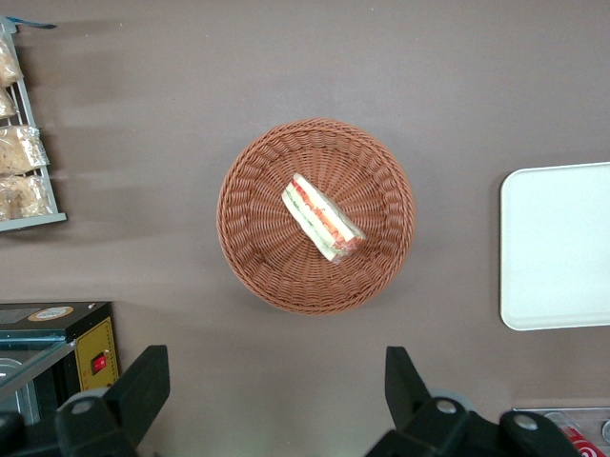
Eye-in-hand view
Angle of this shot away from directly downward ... 9 deg
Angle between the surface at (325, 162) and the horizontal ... 1 deg
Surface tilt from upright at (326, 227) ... 55 deg
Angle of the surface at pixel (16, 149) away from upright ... 84 deg
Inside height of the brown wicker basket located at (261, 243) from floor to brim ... 0.049 m
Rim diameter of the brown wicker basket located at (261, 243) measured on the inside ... 0.275 m
